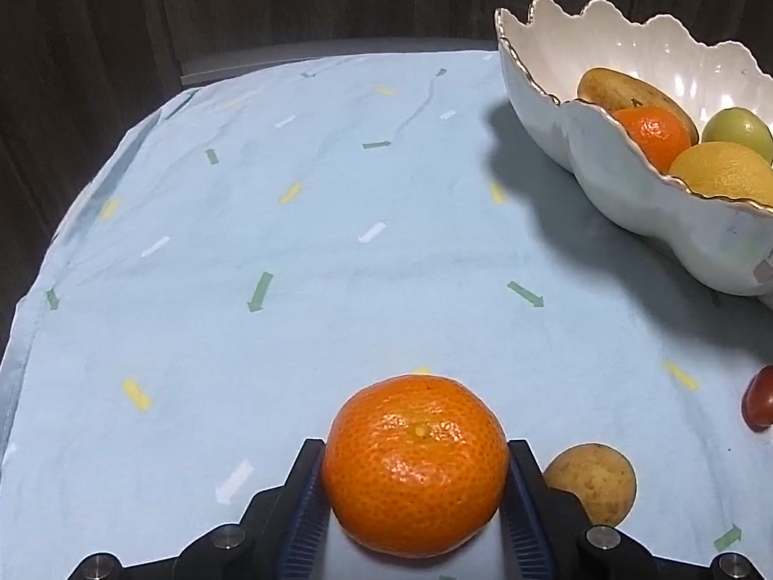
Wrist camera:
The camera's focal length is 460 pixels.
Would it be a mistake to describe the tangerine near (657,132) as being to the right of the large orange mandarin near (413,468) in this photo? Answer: No
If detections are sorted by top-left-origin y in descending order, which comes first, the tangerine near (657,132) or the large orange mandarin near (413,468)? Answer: The large orange mandarin
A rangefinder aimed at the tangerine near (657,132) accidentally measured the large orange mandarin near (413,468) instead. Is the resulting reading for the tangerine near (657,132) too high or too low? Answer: Too low
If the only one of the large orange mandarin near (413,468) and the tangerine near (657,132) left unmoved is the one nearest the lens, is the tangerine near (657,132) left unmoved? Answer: No
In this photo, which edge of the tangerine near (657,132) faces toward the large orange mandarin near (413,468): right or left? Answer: Left
